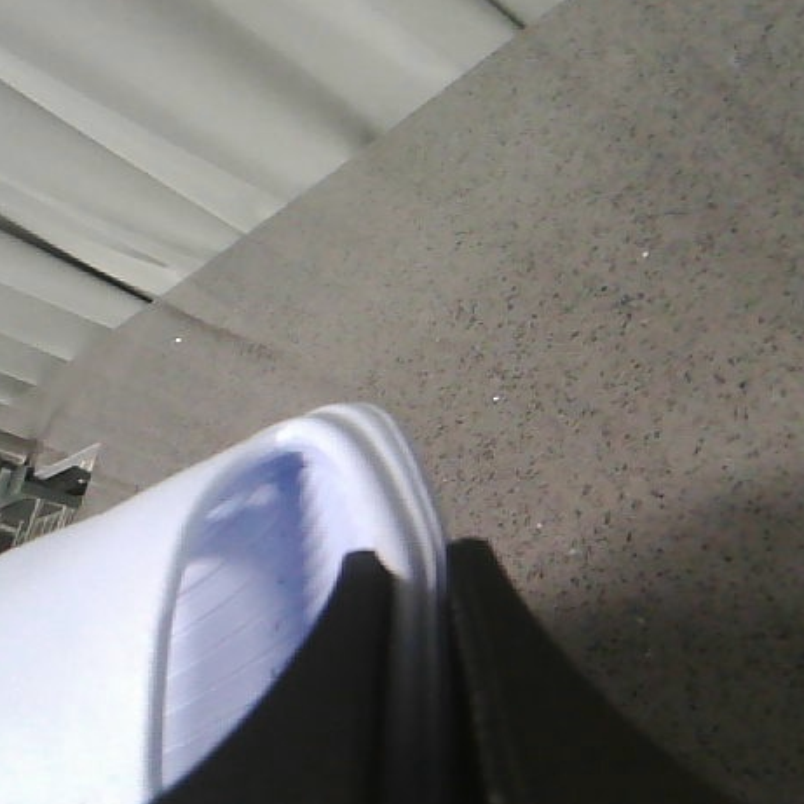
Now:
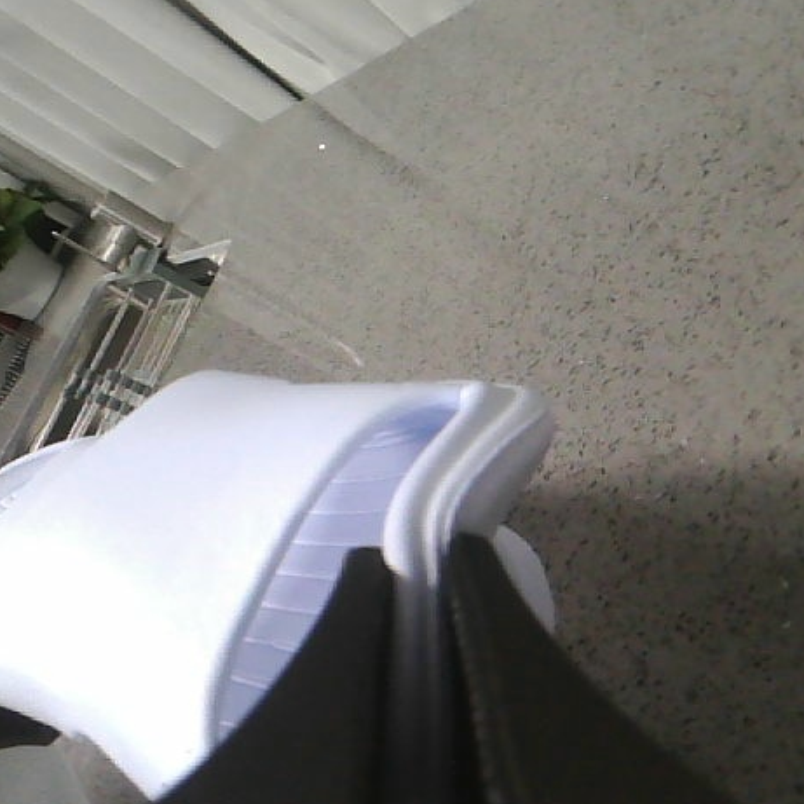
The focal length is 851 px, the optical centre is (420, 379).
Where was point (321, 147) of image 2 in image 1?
[177, 341]
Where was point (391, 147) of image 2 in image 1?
[244, 329]
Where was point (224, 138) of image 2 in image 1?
[78, 349]
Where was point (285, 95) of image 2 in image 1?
[134, 300]
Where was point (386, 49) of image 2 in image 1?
[225, 246]
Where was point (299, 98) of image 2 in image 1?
[148, 301]
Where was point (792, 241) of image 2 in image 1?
[585, 348]
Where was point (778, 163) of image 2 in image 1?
[562, 290]
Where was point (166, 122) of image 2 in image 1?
[17, 344]
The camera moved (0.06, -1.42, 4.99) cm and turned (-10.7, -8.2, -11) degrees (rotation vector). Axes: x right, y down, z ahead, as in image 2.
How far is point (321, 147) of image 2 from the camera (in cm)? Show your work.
Same point in image 1: (177, 341)
Lens distortion: small
Corrected for the turn = (177, 341) rotated by (10.7, 8.2, 11) degrees = (326, 148)
Disparity in x = 326 - 321 = 5 px, too small to triangulate
Depth ≈ 80.7 cm
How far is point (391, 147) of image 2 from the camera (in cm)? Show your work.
Same point in image 1: (244, 329)
Lens distortion: small
Corrected for the turn = (244, 329) rotated by (10.7, 8.2, 11) degrees = (392, 147)
Disparity in x = 392 - 391 = 1 px, too small to triangulate
Depth ≈ 67.0 cm
